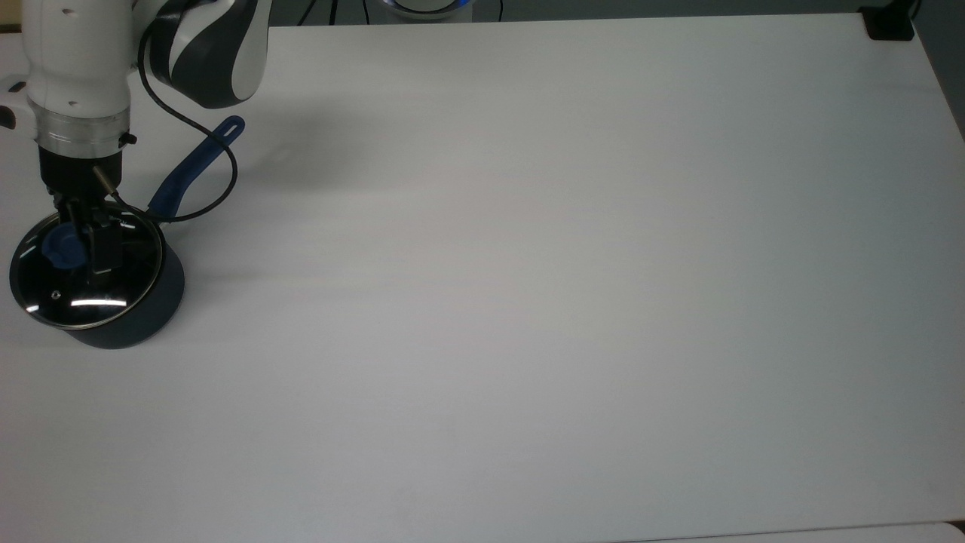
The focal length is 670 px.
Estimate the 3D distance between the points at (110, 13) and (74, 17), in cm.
2.8
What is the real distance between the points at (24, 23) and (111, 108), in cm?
9.4
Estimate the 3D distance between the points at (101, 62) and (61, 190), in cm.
15.6
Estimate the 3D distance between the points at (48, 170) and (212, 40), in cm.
21.3
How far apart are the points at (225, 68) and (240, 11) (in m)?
0.055
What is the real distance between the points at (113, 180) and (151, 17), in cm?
17.3
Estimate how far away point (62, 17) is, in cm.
55.9
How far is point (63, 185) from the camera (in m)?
0.670
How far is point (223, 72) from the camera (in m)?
0.647
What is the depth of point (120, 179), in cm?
71.2
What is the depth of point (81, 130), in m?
0.628
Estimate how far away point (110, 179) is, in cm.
69.3
